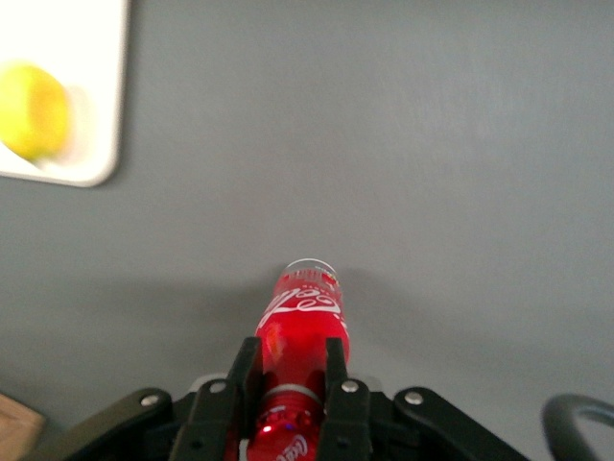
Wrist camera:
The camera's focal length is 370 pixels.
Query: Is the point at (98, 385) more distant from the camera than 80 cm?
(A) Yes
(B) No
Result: (B)
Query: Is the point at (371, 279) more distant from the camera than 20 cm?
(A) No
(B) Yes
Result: (B)
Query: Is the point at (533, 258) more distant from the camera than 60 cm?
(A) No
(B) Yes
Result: (A)
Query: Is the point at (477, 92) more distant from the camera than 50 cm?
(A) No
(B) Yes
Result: (A)
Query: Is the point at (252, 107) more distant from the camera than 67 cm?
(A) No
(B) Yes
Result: (A)
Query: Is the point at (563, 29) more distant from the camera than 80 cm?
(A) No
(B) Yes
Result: (A)
